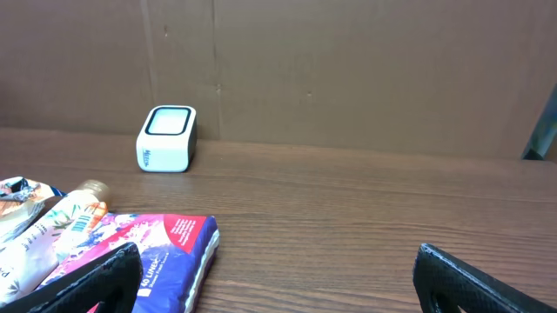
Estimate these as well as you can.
How far into the scene is pixel (131,217), counting from the camera (cm)? No need to be exact. -> 30
Of pixel (447,189) and pixel (164,269), which is a longer way from the camera? -> pixel (447,189)
I need to know: is pixel (533,63) nearer the camera than pixel (521,257) is? Answer yes or no. -> no
